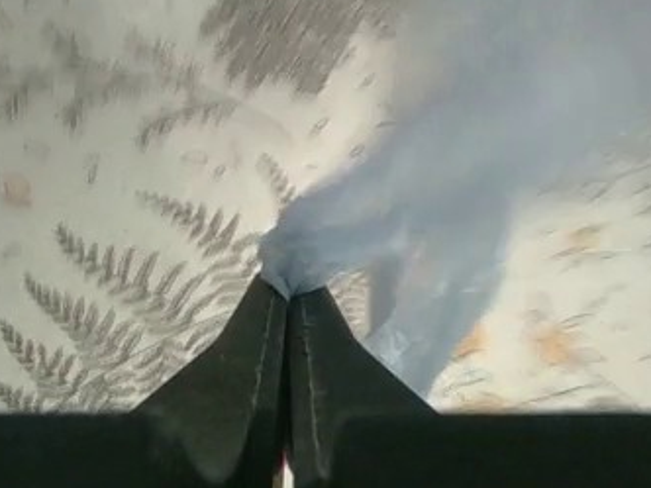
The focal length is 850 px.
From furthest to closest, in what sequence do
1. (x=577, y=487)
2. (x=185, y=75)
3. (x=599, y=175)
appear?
(x=599, y=175) → (x=185, y=75) → (x=577, y=487)

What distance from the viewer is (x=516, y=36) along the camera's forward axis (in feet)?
0.942

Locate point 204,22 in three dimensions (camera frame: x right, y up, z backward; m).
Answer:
(-0.040, 0.073, -0.271)

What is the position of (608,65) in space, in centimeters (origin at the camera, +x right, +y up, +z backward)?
(10.0, 6.3, -29.5)

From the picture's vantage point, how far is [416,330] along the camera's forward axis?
0.302m

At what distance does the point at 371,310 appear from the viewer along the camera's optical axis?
297 mm

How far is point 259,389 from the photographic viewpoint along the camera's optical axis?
9.3cm

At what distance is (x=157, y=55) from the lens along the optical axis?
0.888ft

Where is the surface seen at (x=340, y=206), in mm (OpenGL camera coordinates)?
(5, 13, -291)

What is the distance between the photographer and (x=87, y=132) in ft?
0.893

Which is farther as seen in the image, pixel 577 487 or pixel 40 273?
pixel 40 273

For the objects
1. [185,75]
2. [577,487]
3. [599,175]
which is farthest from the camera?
[599,175]

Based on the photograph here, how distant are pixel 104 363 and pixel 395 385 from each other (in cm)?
21.4

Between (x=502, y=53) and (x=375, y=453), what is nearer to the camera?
(x=375, y=453)

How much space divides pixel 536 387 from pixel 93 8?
20.5cm

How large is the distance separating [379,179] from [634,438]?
0.258 meters

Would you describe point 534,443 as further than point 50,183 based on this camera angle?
No

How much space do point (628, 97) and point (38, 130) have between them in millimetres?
204

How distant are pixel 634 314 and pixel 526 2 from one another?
122 mm

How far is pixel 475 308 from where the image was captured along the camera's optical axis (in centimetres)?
30.6

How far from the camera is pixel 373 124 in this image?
0.287 meters

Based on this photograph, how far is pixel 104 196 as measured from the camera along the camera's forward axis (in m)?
0.277
